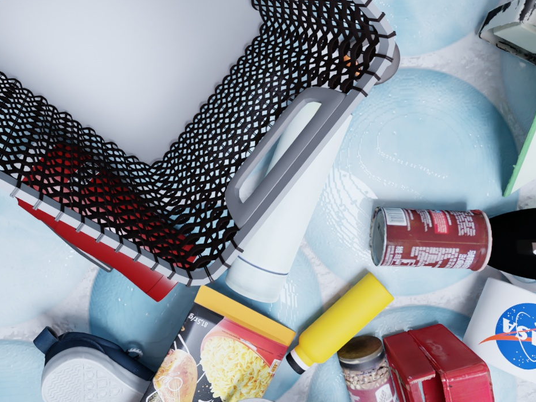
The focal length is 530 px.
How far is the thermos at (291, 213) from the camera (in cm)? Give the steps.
Opposite edges: (319, 103), (242, 296)
Physical size parallel to the image plane ~ 23.1 cm
Size in pixels = sqrt((319 - 242)**2 + (296 - 103)**2) = 208 px
Distance from the camera = focal length * physical size / size in pixels = 530 * 23.1 / 208 = 58.9 cm
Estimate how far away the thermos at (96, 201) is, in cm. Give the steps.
Opposite edges: (26, 172), (173, 286)
Physical size parallel to the image plane ~ 20.3 cm
Size in pixels = sqrt((173 - 26)**2 + (286 - 172)**2) = 186 px
Distance from the camera = focal length * physical size / size in pixels = 530 * 20.3 / 186 = 57.8 cm
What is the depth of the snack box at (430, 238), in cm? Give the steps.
Opposite edges: (370, 235), (492, 239)
Physical size parallel to the image plane ~ 14.0 cm
Size in pixels = sqrt((492 - 370)**2 + (239 - 235)**2) = 122 px
Distance from the camera = focal length * physical size / size in pixels = 530 * 14.0 / 122 = 60.8 cm
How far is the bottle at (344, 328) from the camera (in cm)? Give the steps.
Opposite edges: (291, 367), (382, 284)
Physical size parallel to the image plane ~ 14.6 cm
Size in pixels = sqrt((382 - 291)**2 + (367 - 284)**2) = 123 px
Distance from the camera = focal length * physical size / size in pixels = 530 * 14.6 / 123 = 62.9 cm
